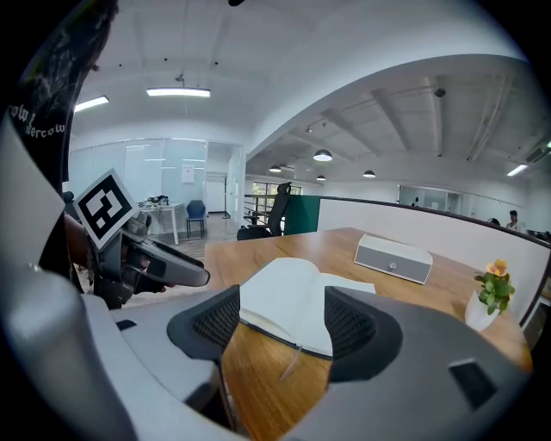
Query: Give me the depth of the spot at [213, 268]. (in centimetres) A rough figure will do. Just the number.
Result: 33
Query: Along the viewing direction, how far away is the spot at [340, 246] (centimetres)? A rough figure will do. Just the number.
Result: 56
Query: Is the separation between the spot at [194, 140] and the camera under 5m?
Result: yes
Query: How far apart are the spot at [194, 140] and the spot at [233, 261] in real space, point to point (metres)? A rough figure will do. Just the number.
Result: 3.89
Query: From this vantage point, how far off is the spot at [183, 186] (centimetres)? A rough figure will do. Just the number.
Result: 285
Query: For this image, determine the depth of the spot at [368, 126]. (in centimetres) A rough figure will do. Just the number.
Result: 301
